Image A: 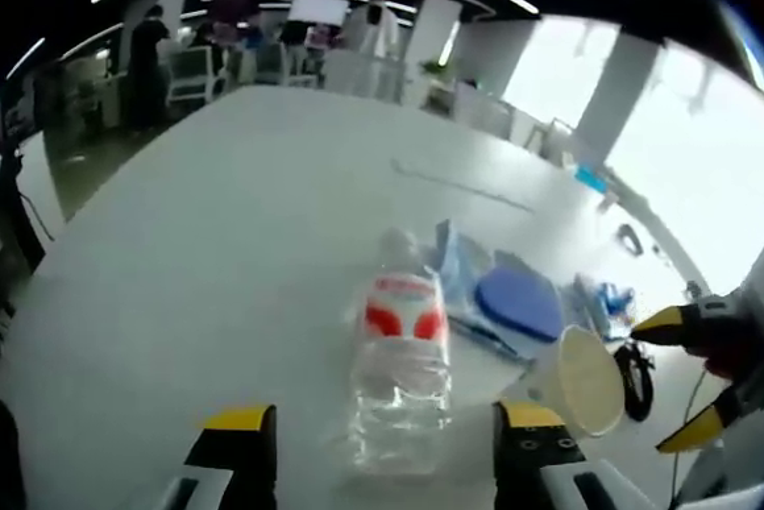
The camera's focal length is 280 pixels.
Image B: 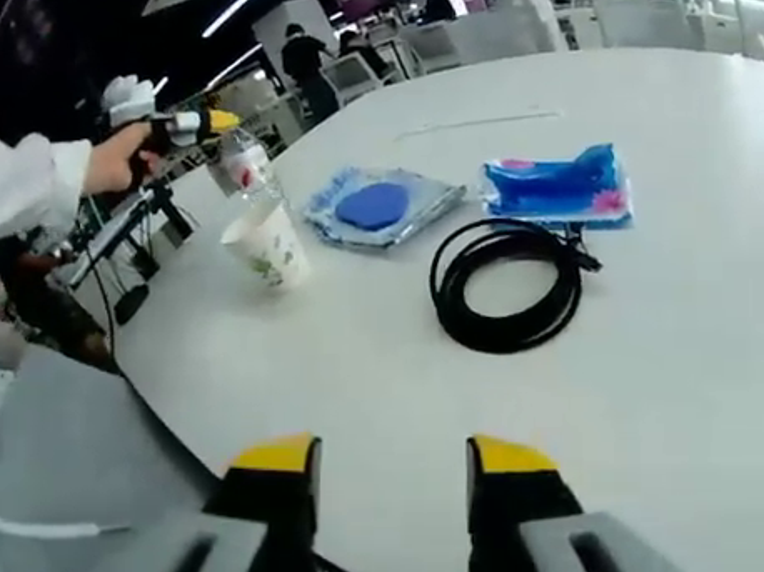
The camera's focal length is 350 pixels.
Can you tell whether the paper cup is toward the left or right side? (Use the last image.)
left

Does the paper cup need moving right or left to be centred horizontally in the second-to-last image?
left

